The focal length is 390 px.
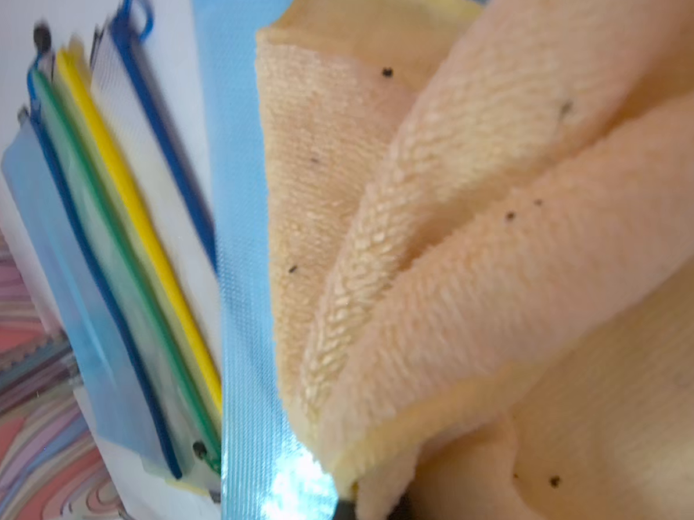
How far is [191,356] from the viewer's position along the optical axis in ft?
1.018

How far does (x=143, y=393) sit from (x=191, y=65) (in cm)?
30.2

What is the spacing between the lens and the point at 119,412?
49.8 centimetres

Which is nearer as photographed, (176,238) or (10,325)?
(176,238)

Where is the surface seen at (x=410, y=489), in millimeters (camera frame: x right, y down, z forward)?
(13, 44, 78)

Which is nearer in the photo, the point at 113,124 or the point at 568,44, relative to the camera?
the point at 568,44

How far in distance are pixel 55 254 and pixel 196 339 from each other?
293 mm

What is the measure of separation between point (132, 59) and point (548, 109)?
253mm

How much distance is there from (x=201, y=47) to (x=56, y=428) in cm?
71.9

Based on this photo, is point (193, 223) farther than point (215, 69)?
Yes

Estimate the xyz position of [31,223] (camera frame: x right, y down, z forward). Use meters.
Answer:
(-0.370, -0.040, 0.503)

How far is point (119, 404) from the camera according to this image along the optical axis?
1.602 feet

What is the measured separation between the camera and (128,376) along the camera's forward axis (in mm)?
431

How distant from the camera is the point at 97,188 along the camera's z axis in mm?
324

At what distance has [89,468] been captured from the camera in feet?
2.298

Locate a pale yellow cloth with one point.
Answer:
(629, 401)

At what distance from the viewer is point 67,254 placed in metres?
0.435

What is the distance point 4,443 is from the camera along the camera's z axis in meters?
0.641
